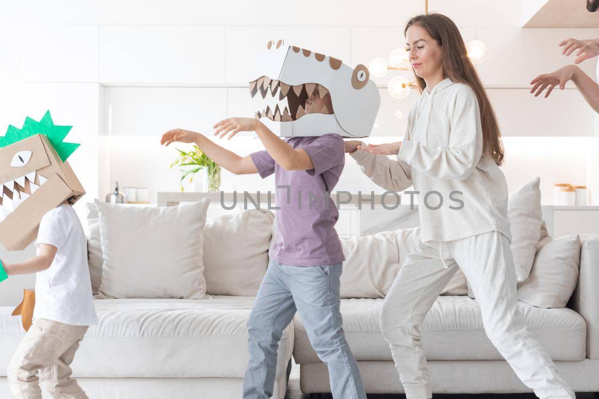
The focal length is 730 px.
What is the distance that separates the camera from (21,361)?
2157mm

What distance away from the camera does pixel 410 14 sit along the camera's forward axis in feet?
20.3

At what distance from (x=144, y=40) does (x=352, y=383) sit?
471cm

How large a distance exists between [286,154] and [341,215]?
4057 mm

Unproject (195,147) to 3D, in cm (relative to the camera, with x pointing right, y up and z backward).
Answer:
(-86, 43, -610)

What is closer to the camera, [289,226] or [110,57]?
[289,226]

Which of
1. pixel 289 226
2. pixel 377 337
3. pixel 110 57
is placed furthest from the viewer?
pixel 110 57

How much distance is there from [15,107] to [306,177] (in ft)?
16.0

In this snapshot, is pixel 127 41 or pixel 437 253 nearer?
pixel 437 253

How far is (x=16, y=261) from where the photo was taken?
3179 millimetres

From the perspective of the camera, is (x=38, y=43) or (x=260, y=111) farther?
(x=38, y=43)

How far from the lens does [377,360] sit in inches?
108

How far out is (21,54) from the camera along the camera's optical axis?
636 cm

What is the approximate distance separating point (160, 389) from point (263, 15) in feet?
14.6

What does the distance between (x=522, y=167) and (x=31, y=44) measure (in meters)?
4.37

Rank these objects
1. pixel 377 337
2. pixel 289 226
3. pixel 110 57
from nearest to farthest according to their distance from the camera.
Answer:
pixel 289 226 → pixel 377 337 → pixel 110 57

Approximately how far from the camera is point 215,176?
5.41 m

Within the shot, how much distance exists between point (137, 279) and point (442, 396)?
135 cm

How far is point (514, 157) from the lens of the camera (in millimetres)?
6413

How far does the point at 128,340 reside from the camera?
8.02ft

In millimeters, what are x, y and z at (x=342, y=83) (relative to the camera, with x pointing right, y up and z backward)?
(130, 355, -2212)

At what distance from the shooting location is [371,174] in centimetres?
232

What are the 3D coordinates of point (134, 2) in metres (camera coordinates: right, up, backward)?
(-1.41, 1.69, -6.34)
